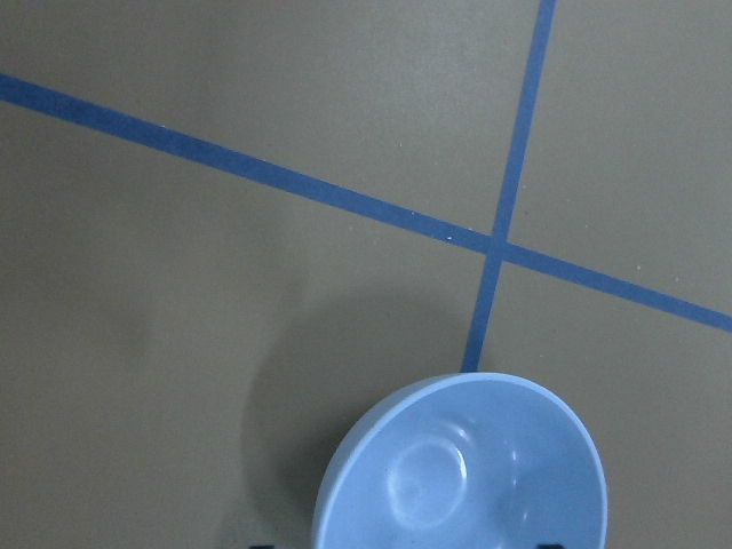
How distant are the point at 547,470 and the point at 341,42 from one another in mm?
223

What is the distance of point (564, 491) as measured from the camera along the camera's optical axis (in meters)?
0.244

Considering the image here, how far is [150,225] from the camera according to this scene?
0.222m

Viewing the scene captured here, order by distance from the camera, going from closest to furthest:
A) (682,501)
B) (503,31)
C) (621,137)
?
(503,31)
(621,137)
(682,501)

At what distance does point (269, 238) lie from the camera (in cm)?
24.0

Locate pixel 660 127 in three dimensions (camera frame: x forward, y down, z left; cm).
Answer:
(32.0, -9.0, -17.8)

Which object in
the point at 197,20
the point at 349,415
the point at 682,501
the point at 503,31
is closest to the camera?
the point at 197,20

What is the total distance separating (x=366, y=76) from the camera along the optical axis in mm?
254

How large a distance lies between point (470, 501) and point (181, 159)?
0.209 metres

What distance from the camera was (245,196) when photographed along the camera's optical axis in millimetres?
236

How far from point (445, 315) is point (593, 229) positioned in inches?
4.16

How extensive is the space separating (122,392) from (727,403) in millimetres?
362

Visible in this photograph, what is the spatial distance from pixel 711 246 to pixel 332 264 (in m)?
0.252

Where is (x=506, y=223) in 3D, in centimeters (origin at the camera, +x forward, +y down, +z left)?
(28.3, -2.8, -7.5)

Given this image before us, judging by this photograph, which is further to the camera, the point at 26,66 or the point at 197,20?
the point at 197,20

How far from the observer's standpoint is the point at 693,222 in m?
0.331

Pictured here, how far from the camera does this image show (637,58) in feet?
1.024

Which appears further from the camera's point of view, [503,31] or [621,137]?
[621,137]

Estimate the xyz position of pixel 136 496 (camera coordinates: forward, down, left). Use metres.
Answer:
(0.223, 0.093, 0.096)

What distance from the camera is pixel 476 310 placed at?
278 mm

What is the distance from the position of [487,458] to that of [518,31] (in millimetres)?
222

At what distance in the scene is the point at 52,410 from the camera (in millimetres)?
211
